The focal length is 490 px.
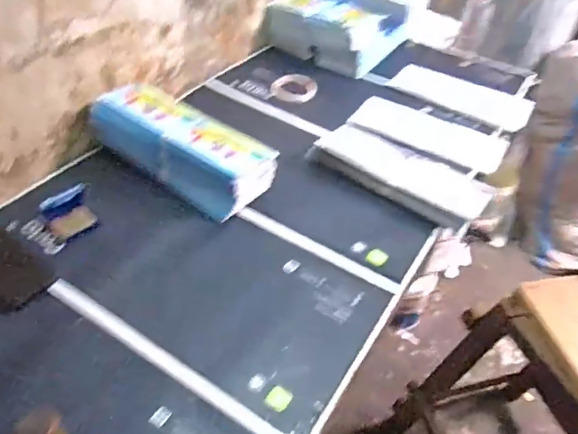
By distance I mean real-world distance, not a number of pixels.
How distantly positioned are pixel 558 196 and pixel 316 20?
118.7cm

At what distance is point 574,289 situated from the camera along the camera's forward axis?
92.4 cm

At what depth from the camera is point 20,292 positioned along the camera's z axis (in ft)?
2.22

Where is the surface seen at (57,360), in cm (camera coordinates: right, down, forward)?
(-29.3, 18.2, 62.5)

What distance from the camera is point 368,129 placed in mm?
1055

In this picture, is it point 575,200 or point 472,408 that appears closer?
point 472,408

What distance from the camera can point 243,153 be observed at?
33.38 inches

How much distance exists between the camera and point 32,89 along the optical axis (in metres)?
0.82

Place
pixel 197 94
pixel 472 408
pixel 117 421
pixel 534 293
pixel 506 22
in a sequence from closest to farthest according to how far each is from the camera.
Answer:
pixel 117 421 → pixel 534 293 → pixel 197 94 → pixel 472 408 → pixel 506 22

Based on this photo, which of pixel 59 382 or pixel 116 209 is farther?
pixel 116 209

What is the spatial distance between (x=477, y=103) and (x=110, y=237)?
0.89 meters

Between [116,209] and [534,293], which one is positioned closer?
[116,209]

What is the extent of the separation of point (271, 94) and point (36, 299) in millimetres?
686

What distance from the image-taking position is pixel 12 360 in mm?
616

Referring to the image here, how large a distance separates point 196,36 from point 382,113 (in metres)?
0.45

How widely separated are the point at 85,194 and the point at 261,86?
1.797ft

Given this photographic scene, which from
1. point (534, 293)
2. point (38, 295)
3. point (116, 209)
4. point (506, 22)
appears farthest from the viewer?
point (506, 22)

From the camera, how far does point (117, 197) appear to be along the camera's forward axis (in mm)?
851

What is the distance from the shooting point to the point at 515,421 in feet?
4.84

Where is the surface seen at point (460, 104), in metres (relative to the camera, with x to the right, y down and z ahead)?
(0.409, -0.269, 1.181)

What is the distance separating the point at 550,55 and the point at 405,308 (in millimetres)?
1104

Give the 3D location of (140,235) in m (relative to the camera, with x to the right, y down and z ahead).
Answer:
(-0.244, 0.030, 0.809)

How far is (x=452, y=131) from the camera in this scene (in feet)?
3.53
